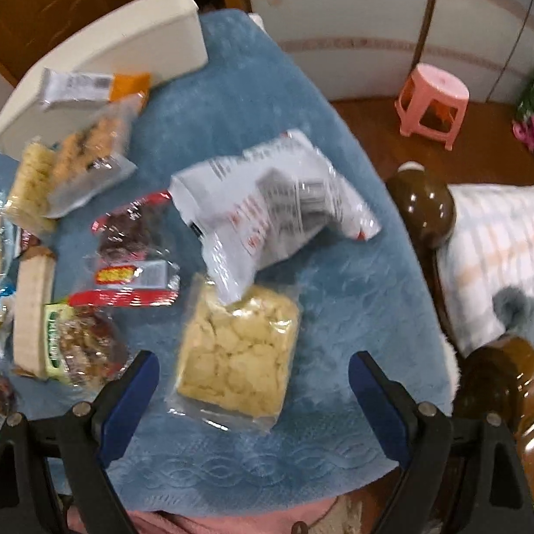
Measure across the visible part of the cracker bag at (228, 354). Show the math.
True size ≈ 5.7 cm
Edge pixels: (181, 344), (290, 368)
Size in the image = √((290 - 181)² + (368 - 344)²) = 112 px
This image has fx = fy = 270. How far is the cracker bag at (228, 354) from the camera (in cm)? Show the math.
Depth = focal length × true size / size in the image = 270 × 5.7 / 112 = 13.7 cm
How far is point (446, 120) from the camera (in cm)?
88.9
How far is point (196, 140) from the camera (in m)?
0.204
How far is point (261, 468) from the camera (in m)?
0.138
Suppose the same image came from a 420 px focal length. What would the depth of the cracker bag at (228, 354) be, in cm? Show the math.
Depth = focal length × true size / size in the image = 420 × 5.7 / 112 = 21.4 cm
